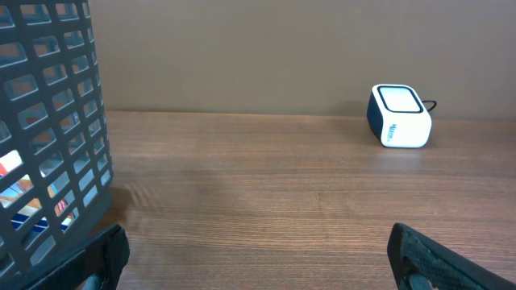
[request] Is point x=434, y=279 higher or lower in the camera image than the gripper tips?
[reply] Lower
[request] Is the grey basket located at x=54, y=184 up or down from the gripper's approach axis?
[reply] Down
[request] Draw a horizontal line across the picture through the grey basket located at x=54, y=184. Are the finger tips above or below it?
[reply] Below
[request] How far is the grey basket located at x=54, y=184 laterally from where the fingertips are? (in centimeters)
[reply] 18.9 centimeters to the left
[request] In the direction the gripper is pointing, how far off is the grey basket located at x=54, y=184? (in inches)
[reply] Roughly 5.1 inches
